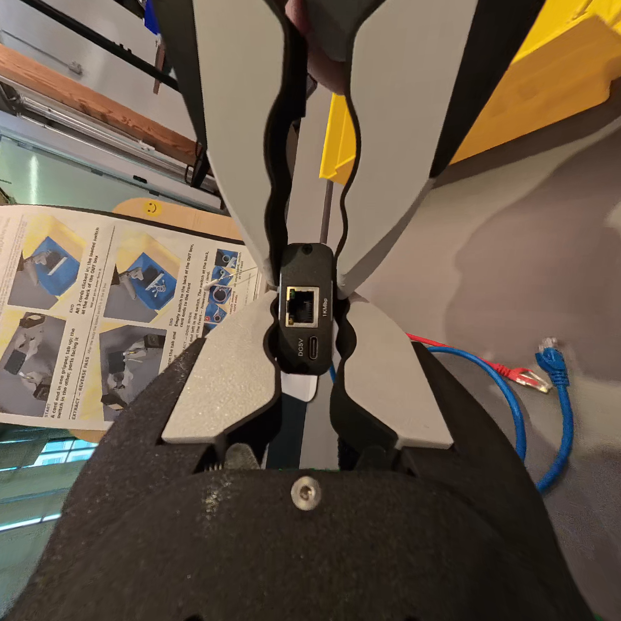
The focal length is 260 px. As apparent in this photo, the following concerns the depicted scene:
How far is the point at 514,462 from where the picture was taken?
0.193ft

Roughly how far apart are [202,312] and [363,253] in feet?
1.123

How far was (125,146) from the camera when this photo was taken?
372.6cm

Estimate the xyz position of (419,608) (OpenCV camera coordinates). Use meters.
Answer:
(0.016, 0.043, 0.037)

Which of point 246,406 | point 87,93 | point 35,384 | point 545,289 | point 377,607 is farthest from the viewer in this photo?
point 87,93

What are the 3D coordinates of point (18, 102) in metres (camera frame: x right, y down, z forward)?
(-3.494, -2.489, 3.115)

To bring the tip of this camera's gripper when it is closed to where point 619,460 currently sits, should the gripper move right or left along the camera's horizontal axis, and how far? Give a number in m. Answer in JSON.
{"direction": "right", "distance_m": 0.223}

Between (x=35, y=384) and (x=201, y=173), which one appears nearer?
(x=35, y=384)

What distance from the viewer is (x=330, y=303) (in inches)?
4.04

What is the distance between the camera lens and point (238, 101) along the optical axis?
7.8cm

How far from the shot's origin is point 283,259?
0.345ft

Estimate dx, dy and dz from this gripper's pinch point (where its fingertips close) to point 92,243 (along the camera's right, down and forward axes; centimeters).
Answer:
(-29.5, -8.2, 21.1)

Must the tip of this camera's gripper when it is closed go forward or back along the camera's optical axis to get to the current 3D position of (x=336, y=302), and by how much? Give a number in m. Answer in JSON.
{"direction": "back", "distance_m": 0.026}

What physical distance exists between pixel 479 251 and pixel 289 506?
0.322m

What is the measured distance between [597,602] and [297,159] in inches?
32.55

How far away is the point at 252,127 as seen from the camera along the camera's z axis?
8.0 centimetres

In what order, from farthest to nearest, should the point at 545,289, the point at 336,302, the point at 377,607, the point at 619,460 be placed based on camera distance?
the point at 545,289 > the point at 619,460 > the point at 336,302 > the point at 377,607

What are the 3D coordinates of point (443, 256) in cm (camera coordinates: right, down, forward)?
(16.3, -6.6, 31.9)

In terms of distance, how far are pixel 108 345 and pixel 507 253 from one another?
19.26 inches

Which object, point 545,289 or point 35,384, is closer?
point 545,289

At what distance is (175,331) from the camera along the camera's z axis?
1.220 ft

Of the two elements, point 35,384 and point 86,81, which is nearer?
point 35,384

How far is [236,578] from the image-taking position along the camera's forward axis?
0.130 ft

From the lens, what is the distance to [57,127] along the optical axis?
11.227ft

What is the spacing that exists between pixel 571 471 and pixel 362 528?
0.876 ft

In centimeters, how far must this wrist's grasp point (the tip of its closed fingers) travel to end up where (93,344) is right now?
35.2

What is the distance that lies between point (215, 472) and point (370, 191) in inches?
3.31
